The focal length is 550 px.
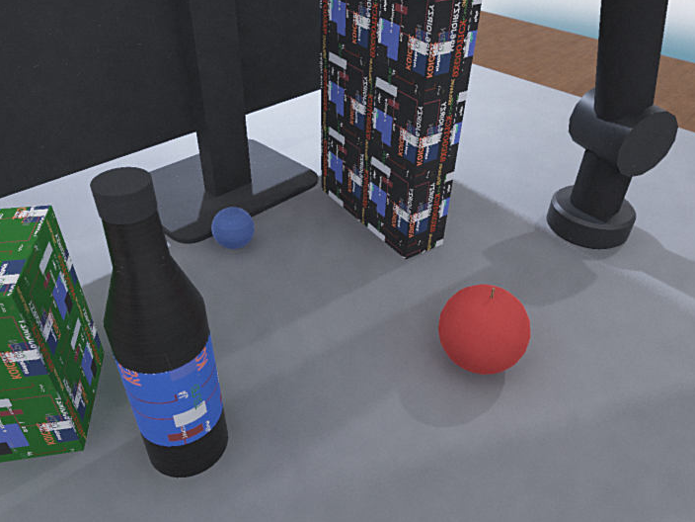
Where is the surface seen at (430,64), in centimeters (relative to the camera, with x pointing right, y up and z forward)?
(7.4, 17.3, 48.6)

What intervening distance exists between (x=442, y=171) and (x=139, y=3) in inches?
13.51

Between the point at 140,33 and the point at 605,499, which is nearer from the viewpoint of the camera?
the point at 605,499

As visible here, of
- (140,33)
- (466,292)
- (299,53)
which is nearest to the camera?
(466,292)

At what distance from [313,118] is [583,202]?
1.520 ft

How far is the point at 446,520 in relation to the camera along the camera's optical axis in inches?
15.19

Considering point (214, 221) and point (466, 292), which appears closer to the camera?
point (466, 292)

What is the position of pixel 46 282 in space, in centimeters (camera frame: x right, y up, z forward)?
(-20.5, -1.4, 38.1)

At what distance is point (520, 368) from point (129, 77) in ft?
1.580

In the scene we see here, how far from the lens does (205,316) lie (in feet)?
1.156

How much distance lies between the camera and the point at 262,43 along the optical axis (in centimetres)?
67.1

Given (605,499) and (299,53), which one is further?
(299,53)

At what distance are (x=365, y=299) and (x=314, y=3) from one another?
0.394 metres

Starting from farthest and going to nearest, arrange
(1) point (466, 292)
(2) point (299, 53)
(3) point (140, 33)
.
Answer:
(2) point (299, 53) → (3) point (140, 33) → (1) point (466, 292)

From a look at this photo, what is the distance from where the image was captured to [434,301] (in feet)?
1.857

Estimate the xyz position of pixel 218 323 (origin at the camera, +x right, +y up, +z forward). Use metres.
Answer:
(-0.124, -0.060, 0.533)

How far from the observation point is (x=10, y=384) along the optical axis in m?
0.368

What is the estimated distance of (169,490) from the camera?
1.311ft

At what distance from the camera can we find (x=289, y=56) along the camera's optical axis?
0.711 meters

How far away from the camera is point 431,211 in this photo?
1.962ft

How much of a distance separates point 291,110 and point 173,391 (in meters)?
0.676

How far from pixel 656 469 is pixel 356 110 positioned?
43.6 centimetres

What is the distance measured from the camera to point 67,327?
0.413 m
